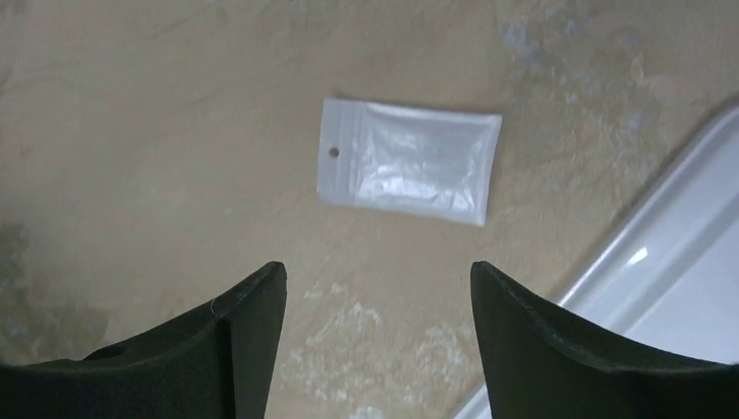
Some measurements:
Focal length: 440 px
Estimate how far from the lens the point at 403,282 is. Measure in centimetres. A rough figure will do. Approximately 27 cm.
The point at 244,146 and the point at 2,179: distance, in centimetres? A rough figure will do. Approximately 19 cm.
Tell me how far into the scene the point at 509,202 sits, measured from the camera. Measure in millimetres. Approximately 241 mm.
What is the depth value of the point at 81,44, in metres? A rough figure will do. Approximately 0.28 m.
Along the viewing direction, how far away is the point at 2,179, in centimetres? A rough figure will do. Approximately 32 cm.
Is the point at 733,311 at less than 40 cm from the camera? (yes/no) Yes.
